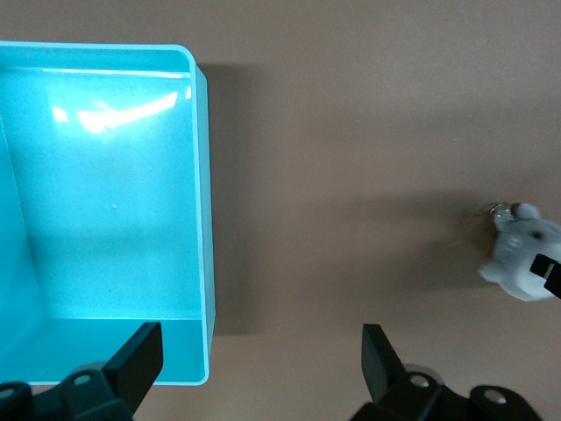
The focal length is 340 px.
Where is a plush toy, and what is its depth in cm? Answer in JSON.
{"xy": [527, 236], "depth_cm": 37.0}
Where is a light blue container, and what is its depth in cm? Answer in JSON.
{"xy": [106, 227], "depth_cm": 39.9}
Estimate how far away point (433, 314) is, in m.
0.452
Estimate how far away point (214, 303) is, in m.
0.420
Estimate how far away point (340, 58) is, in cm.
35.3
